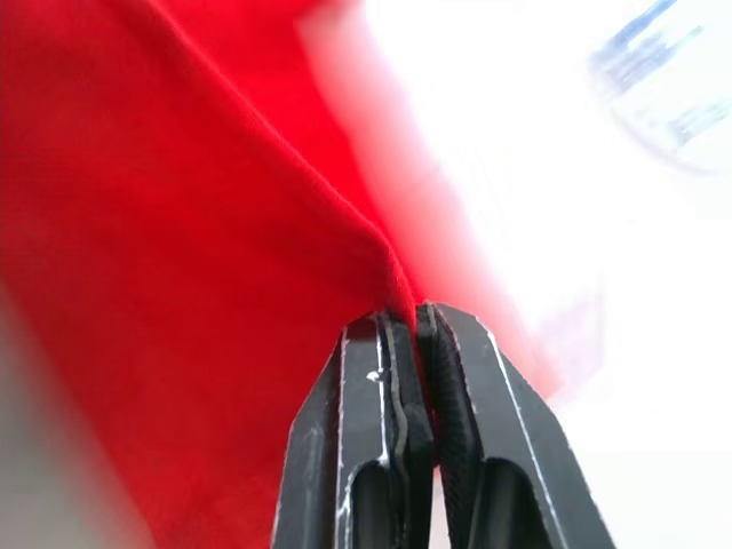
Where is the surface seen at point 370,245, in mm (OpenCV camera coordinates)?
(1, -5, 83)

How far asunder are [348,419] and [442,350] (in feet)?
0.07

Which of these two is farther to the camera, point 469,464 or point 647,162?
point 647,162

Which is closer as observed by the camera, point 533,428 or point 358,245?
point 533,428

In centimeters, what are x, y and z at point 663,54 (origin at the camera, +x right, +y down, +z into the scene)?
(23.9, -17.6, 35.3)

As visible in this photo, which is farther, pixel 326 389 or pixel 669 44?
pixel 669 44

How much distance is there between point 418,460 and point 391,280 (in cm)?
3.6

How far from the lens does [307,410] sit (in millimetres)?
65

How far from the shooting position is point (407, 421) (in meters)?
0.06

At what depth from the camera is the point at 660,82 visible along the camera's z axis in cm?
34.0

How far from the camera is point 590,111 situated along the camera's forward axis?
1.034ft

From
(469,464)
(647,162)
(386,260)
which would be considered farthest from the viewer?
(647,162)

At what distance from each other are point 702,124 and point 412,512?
15.92 inches

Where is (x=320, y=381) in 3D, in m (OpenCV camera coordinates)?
(-0.007, 0.017, 0.068)

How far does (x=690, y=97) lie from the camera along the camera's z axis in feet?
1.13

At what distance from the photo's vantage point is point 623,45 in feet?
1.12

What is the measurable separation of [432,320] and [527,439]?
29mm

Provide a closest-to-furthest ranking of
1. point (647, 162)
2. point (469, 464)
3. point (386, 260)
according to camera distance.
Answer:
point (469, 464), point (386, 260), point (647, 162)

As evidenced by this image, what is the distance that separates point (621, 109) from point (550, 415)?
34.1 centimetres

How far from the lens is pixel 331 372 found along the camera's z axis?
0.07 meters

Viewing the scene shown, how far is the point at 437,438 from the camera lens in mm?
69

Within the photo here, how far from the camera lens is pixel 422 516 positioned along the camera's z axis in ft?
0.20
